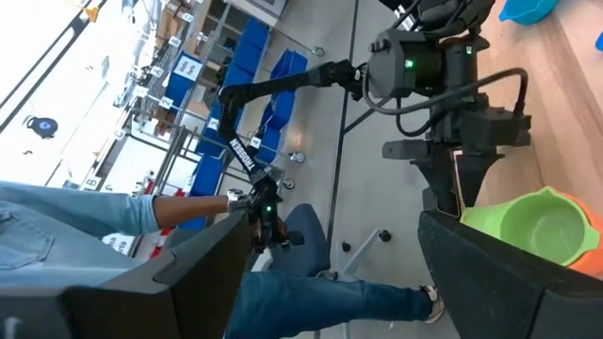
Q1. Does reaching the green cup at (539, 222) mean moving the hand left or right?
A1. right

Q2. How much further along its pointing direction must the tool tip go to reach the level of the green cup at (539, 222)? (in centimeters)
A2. about 20.2cm

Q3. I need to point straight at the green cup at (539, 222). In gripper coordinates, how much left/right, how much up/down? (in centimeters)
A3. right 25.5cm, down 11.7cm

